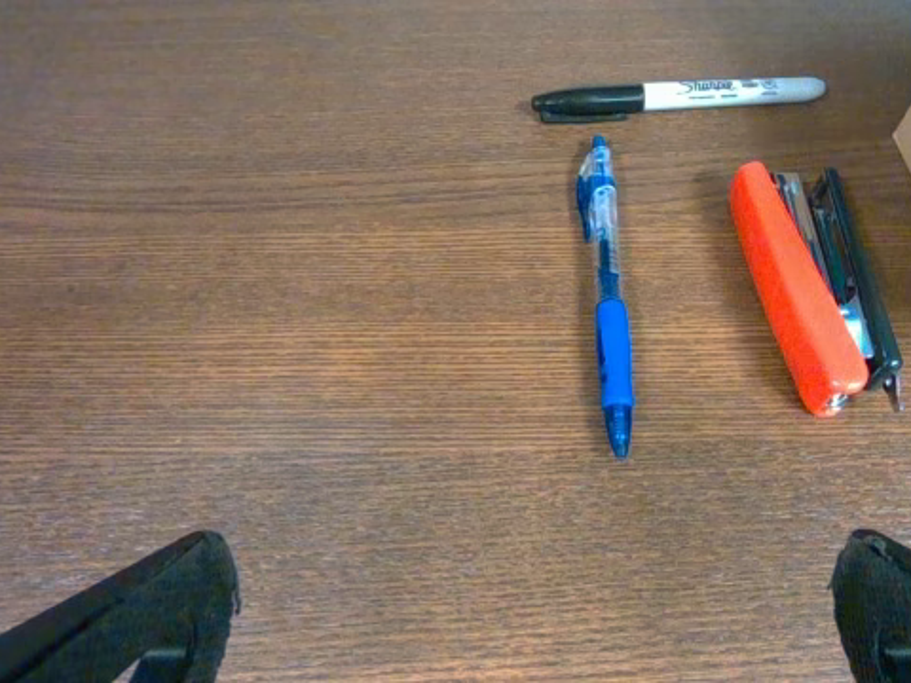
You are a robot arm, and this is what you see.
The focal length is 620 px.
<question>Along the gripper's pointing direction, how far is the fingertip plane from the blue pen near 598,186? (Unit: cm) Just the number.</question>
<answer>18.4</answer>
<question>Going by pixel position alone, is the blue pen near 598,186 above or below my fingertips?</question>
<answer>above</answer>
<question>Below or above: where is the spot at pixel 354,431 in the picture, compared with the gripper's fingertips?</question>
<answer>above</answer>
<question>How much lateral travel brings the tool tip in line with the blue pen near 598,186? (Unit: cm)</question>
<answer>2.3 to the right</answer>
